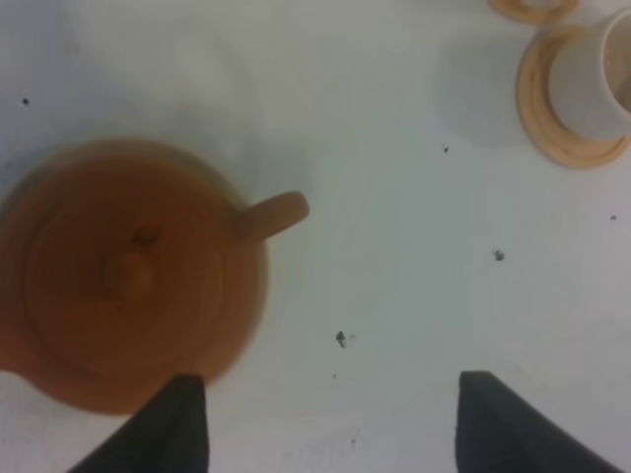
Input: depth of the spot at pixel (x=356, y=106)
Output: 0.297 m.
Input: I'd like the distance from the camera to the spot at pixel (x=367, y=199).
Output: 0.292 m.
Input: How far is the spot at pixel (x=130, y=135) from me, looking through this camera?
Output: 0.272 m.
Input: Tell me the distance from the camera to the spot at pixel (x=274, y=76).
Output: 0.289 m.
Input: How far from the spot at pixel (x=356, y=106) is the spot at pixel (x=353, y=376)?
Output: 0.131 m.
